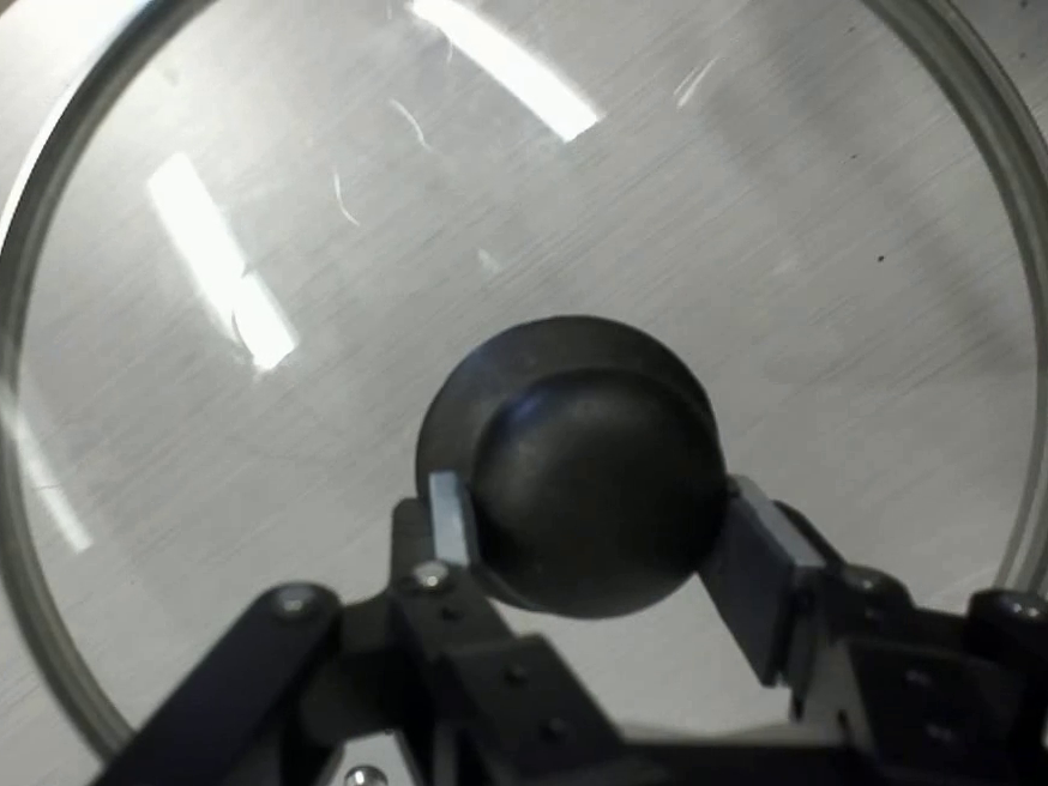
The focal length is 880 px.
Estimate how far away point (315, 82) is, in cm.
37.2
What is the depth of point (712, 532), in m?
0.166
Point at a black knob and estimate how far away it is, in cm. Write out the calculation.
Location: (570, 423)
Endpoints: (489, 340), (669, 592)
Size in the image = sqrt((669 - 489)^2 + (592 - 340)^2) = 310 px
Physical size: about 5.8 cm
Distance = focal length * physical size / size in the image = 880 * 5.8 / 310 = 16.5 cm
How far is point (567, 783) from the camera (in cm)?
8.1
